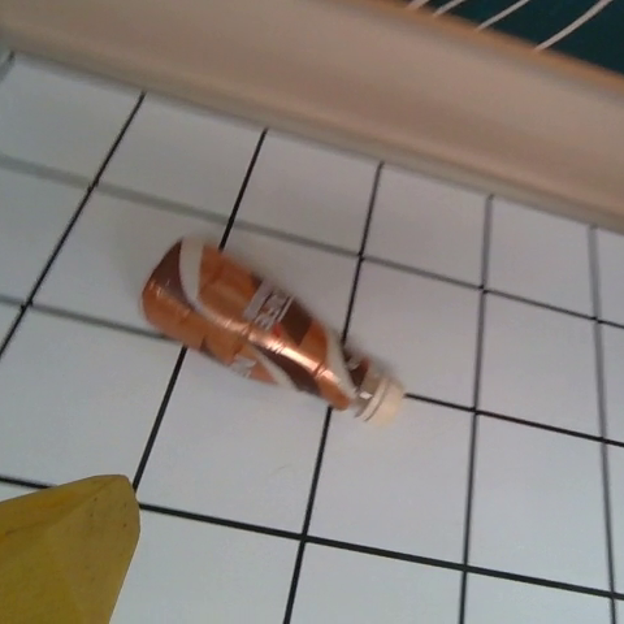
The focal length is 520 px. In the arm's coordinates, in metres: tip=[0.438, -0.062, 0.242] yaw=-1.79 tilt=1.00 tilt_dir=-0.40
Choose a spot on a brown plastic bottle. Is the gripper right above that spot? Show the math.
Brown plastic bottle: at (256, 324)
Where the gripper would land: (277, 570)
Error right in the image ≈ -0.027 m
Error up in the image ≈ 0.121 m
Image right, in the arm's axes = (cos(yaw), sin(yaw)) = (cos(-1.79), sin(-1.79)) = (-0.217, -0.976)
Image up, in the arm's axes = (-sin(yaw), cos(yaw)) = (0.976, -0.217)
Move = error right · image right + error up · image up = -0.027 · (-0.217, -0.976) + 0.121 · (0.976, -0.217) = (0.124, 0.000) m
Goal = tip + move = (0.438, -0.062) + (0.124, 0.000) = (0.562, -0.062) m
Length of the move = √(0.124² + 0.000²) = 0.124 m
Lined up (within 0.02 m)? 0.124 ≥ 0.02, so no
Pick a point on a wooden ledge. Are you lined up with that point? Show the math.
Wooden ledge: at (484, 117)
Where the gripper would land: (277, 570)
Error right in the image ≈ 0.135 m
Error up in the image ≈ 0.341 m
Image right, in the arm's axes = (cos(yaw), sin(yaw)) = (cos(-1.79), sin(-1.79)) = (-0.217, -0.976)
Image up, in the arm's axes = (-sin(yaw), cos(yaw)) = (0.976, -0.217)
Move = error right · image right + error up · image up = 0.135 · (-0.217, -0.976) + 0.341 · (0.976, -0.217) = (0.304, -0.206) m
Goal = tip + move = (0.438, -0.062) + (0.304, -0.206) = (0.742, -0.268) m
Length of the move = √(0.304² + (-0.206)²) = 0.367 m
Lined up (within 0.02 m)? 0.367 ≥ 0.02, so no
